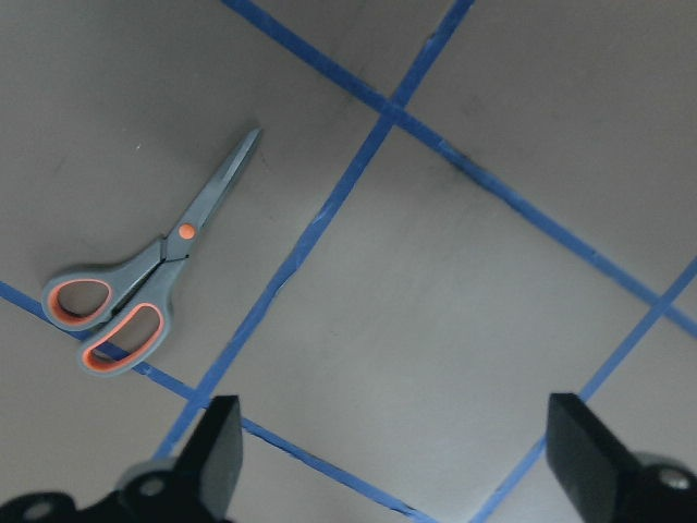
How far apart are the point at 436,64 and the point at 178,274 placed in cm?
21.3

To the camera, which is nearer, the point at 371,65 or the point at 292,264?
the point at 371,65

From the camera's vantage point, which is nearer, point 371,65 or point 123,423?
point 371,65

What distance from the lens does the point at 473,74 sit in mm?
319

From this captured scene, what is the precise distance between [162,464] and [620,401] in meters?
0.338

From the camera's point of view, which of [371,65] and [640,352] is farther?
[640,352]

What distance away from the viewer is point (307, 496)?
0.379m

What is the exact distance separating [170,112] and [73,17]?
77 mm

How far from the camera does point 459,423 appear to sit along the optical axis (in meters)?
0.374

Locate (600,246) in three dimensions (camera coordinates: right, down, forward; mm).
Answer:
(171, -9, 347)

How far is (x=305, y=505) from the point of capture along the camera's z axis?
0.381m

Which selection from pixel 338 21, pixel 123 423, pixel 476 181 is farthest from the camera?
pixel 123 423

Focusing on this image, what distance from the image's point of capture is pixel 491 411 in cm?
37.3

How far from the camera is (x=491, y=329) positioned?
1.175 feet

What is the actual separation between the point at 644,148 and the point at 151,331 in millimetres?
350

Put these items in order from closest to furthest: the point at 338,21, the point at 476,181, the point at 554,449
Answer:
1. the point at 554,449
2. the point at 338,21
3. the point at 476,181

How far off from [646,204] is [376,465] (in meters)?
0.268

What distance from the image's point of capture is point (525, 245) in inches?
13.59

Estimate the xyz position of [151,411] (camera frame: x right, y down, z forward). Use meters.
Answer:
(-0.142, 0.107, 0.355)

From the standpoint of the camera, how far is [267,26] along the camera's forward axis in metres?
0.305

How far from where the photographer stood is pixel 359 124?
12.61 inches

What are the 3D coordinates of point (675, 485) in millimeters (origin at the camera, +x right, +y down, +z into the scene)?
(64, 45, 99)

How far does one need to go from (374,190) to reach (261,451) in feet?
0.677
